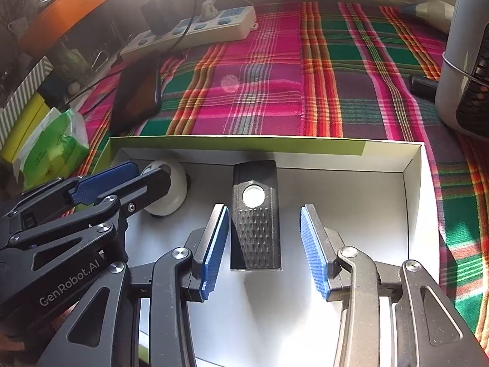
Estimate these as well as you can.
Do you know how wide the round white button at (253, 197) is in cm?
1.3
